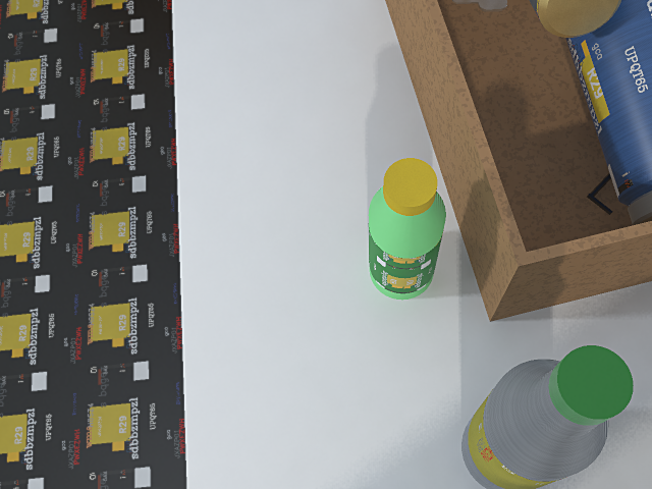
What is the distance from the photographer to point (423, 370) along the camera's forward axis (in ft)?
1.850

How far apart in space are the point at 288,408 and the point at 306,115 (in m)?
0.229

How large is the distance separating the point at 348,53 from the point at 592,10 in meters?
0.213

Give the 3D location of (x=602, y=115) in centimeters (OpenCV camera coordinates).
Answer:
(18.2, -8.5, 53.4)

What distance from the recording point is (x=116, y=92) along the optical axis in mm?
1700

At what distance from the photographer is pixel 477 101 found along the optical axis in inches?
24.90

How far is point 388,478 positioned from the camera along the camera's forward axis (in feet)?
1.771

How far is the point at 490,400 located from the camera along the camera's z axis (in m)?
0.418

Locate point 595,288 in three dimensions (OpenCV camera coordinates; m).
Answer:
(0.185, 0.030, 0.558)

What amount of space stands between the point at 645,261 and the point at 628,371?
21.4 cm

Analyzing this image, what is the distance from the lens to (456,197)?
0.581m

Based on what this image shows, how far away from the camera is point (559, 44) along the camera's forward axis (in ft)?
2.121

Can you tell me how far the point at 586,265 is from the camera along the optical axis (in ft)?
1.623

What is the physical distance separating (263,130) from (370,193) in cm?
10.0

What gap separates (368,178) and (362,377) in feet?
0.499

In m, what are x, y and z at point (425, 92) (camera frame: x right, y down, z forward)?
(0.074, -0.113, 0.602)

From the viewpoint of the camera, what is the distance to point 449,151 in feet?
1.861

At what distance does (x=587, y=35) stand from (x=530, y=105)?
9.8 centimetres
